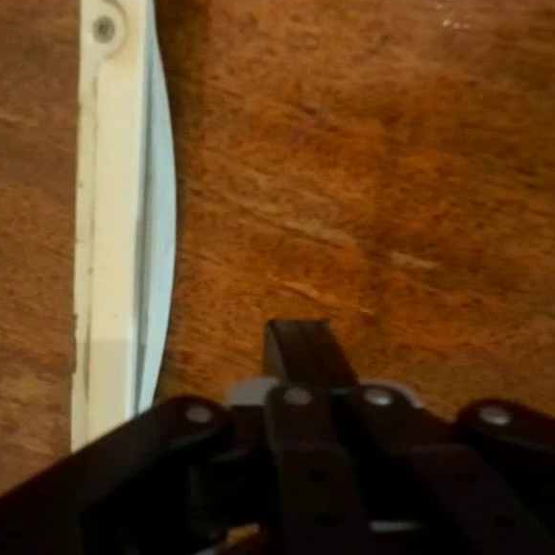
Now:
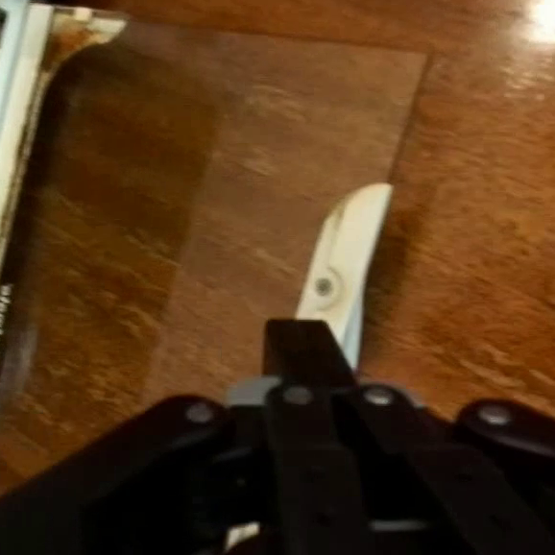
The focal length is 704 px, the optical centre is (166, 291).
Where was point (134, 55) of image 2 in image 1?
out of view
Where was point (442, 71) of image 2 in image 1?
out of view
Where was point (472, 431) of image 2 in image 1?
on the gripper
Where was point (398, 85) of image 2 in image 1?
out of view
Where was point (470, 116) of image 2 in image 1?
out of view
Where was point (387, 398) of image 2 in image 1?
on the gripper
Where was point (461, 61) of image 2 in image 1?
out of view
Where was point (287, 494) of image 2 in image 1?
on the gripper
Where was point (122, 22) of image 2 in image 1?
out of view
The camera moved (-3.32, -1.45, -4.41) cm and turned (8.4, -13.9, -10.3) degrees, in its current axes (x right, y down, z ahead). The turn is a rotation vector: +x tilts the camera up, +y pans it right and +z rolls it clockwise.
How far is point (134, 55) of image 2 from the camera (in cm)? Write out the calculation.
In image 1: out of view, so can't triangulate
Depth ≈ 30.5 cm
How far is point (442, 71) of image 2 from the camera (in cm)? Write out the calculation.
In image 1: out of view, so can't triangulate
Depth ≈ 24.5 cm
